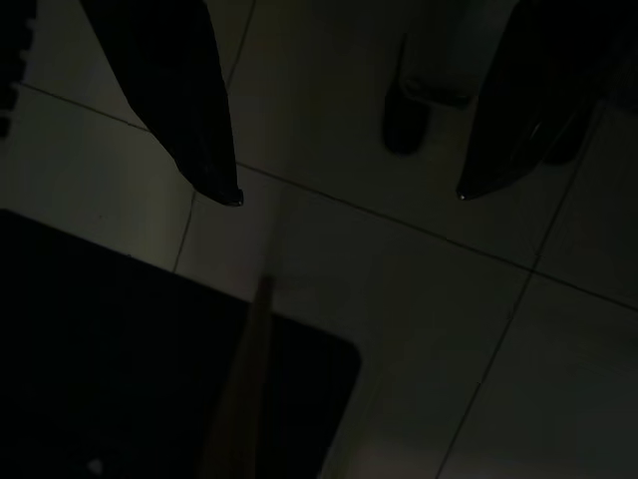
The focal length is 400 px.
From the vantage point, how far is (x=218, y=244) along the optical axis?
737 mm

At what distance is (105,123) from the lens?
0.721 metres

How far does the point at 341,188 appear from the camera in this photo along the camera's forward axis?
2.266ft

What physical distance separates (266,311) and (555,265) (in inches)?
19.38

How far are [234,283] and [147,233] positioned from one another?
0.194 meters

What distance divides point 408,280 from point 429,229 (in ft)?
0.328

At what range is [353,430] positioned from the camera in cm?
78.6

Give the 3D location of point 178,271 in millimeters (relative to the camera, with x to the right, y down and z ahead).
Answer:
(-274, 49, 757)

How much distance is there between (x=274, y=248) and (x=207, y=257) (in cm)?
13.0

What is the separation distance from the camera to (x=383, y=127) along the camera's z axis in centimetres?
66.1

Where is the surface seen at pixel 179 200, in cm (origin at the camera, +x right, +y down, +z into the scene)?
(-26.1, -8.6, 72.5)

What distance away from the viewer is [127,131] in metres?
0.719

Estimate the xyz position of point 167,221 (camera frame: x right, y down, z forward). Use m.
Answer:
(-0.287, -0.048, 0.736)

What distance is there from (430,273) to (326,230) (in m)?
0.200

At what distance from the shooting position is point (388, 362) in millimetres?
747

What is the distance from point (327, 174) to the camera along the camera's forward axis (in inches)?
27.13

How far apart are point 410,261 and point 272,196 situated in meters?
0.272

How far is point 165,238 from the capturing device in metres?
0.742
